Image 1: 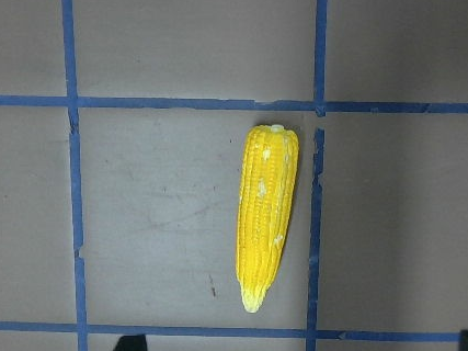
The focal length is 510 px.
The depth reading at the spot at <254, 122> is 48.6cm.
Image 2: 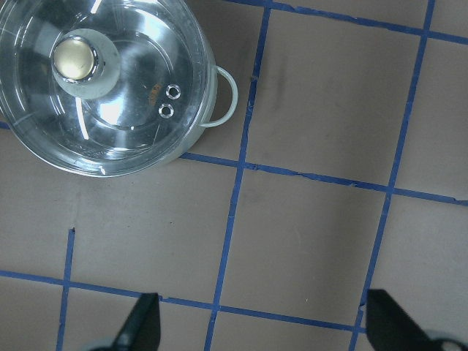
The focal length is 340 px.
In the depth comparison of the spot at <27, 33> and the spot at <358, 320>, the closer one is the spot at <27, 33>.
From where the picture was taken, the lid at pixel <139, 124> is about 42.9cm away.
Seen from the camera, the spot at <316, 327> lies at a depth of 55.8cm.
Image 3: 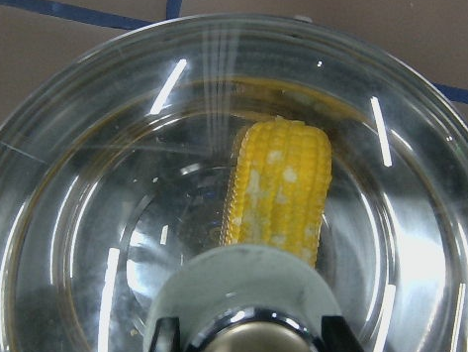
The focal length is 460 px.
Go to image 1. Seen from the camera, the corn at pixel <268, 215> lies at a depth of 45.4cm.
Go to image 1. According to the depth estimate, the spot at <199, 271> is 52.1cm from the camera.
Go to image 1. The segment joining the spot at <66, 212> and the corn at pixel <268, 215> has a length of 20.6cm.
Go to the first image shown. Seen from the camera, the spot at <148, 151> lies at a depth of 49.8cm.
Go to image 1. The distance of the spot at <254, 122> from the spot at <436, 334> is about 28.9cm.
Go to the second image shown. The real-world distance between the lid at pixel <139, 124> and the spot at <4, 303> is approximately 39.6cm.
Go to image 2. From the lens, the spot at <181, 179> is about 52.5cm away.
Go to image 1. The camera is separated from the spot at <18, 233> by 52.3cm.
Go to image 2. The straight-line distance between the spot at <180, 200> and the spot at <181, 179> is 3.4cm.
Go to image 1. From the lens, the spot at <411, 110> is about 47.4cm away.
